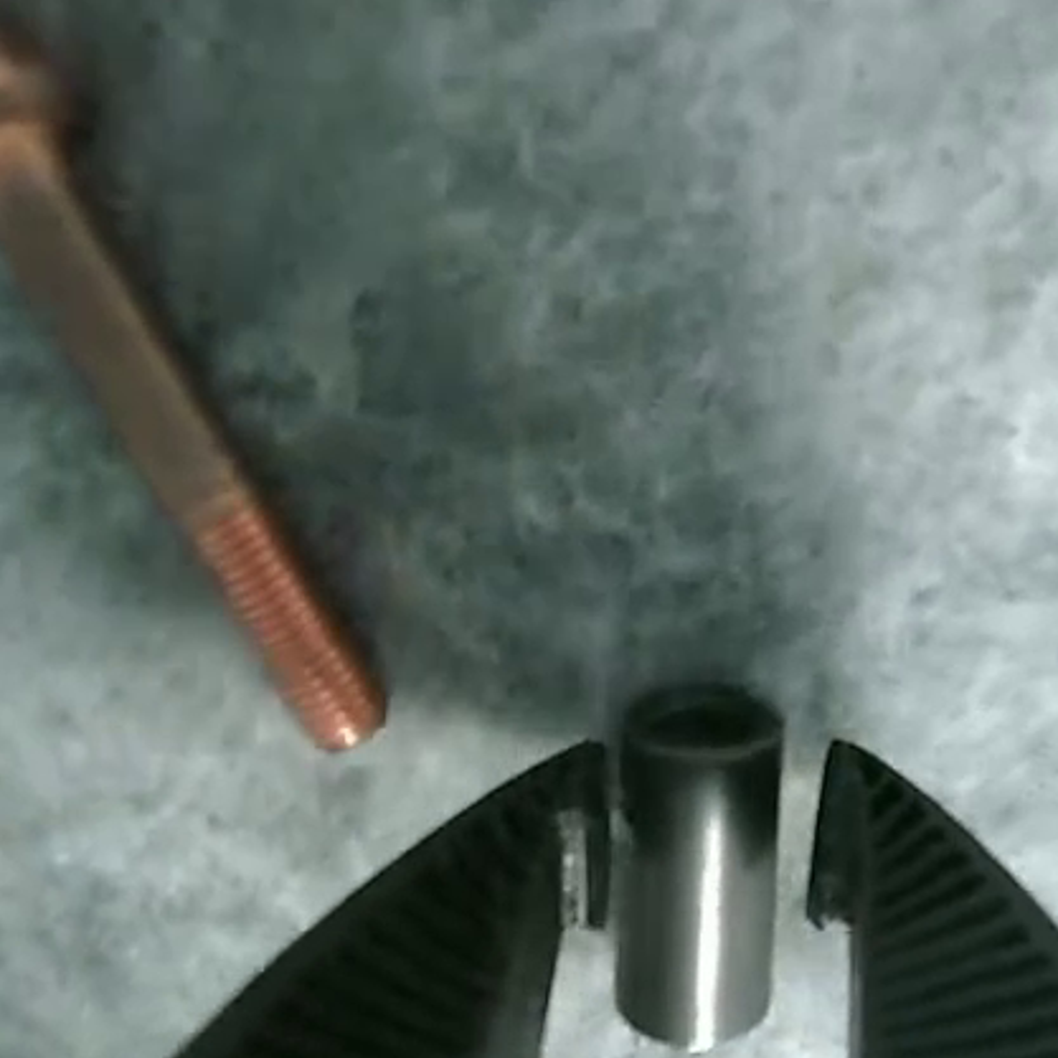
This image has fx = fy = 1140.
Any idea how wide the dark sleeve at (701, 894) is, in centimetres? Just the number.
1.6

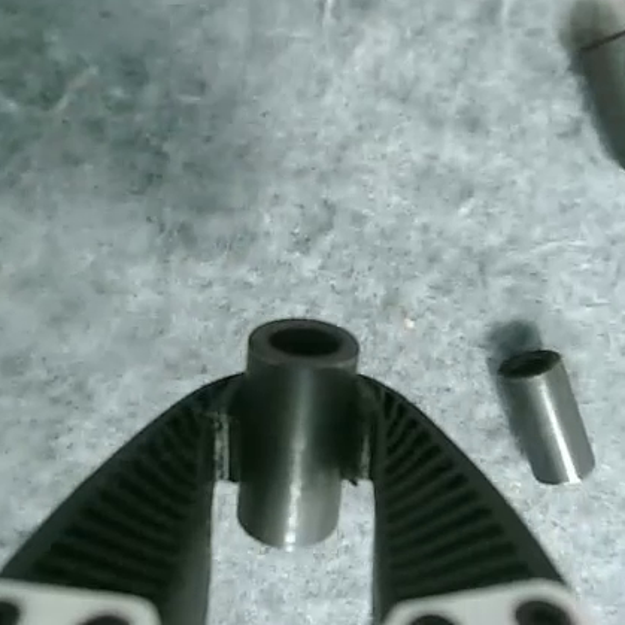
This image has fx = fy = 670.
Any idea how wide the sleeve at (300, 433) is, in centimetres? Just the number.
2.4

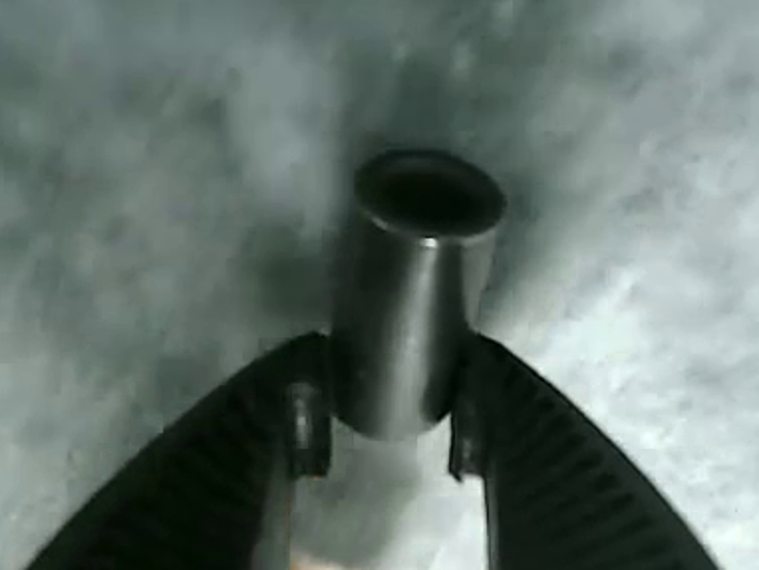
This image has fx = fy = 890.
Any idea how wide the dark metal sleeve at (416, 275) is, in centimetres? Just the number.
1.7

